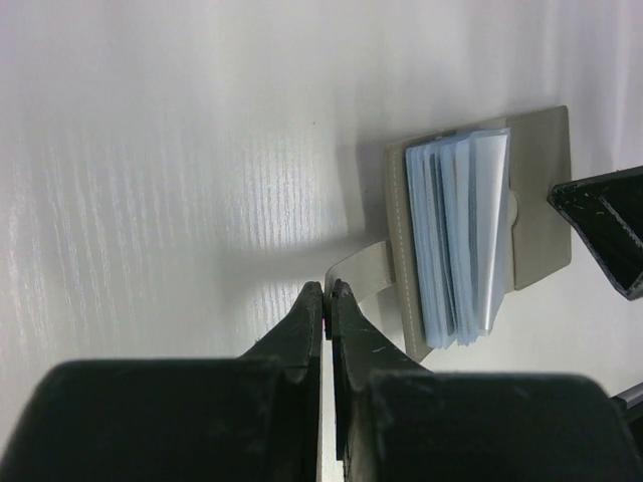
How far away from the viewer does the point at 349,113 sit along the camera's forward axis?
176 millimetres

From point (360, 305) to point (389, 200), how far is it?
0.176 feet

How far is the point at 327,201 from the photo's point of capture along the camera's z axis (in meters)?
0.177

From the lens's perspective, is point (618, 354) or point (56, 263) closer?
point (56, 263)

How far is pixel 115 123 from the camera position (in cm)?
13.3

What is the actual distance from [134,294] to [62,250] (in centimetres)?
2.8

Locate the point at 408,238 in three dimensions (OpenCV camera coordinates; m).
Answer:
(0.037, -0.001, 0.178)

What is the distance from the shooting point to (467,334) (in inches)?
7.31

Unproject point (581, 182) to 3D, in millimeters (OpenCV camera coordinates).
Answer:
(138, -32, 210)

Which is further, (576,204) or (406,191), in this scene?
(576,204)

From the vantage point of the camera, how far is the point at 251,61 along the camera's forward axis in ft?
0.500

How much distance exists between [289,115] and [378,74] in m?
0.049

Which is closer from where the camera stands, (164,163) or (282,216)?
(164,163)

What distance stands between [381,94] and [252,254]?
0.095m

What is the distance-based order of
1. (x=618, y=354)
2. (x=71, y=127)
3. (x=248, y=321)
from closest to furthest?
(x=71, y=127) → (x=248, y=321) → (x=618, y=354)

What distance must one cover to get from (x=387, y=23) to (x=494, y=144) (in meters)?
0.074

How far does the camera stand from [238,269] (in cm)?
16.2

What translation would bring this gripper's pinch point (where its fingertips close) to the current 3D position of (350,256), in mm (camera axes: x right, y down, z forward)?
(9, -13, 25)

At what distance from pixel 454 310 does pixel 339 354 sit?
0.117m

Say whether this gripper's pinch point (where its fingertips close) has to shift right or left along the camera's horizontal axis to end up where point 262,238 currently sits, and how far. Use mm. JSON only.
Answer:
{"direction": "left", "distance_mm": 28}

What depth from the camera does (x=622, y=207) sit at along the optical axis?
0.191 meters

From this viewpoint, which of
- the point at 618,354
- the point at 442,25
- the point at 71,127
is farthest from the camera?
the point at 618,354

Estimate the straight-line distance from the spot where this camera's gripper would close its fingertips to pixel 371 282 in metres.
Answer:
0.037

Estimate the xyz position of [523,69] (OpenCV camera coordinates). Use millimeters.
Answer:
(115, -100, 226)

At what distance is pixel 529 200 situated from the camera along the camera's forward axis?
0.743 feet

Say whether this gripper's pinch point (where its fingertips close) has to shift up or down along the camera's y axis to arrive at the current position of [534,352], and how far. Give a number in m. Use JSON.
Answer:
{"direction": "down", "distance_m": 0.059}

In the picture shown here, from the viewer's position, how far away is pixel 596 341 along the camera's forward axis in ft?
1.017
